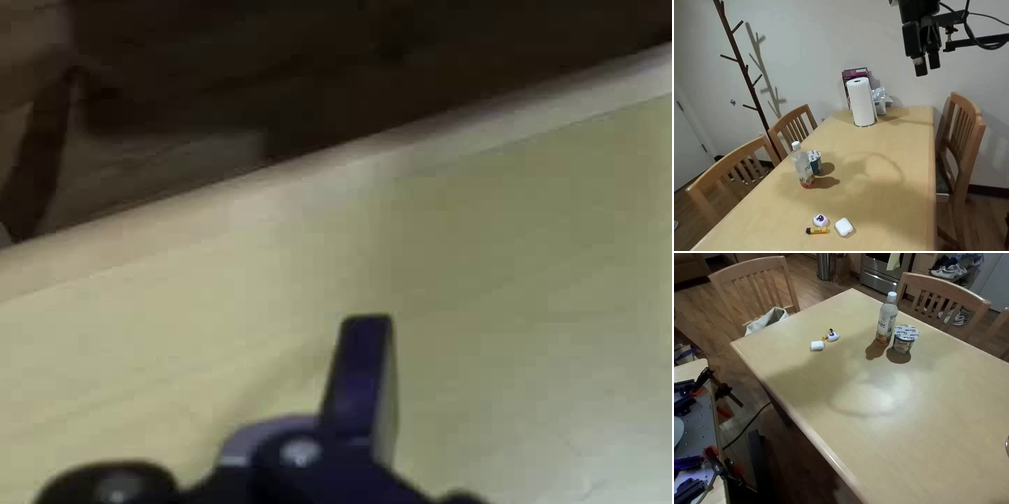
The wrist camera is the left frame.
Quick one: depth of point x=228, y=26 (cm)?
Maybe 144.8 cm.

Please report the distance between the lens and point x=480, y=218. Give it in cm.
Point x=480, y=218 sits about 61.4 cm away.

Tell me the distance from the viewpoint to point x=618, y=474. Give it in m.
The camera is 0.628 m from point x=618, y=474.

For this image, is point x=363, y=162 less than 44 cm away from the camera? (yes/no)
No

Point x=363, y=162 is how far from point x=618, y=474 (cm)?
Just about 25.2 cm.

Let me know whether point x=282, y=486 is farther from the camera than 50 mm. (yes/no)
Yes

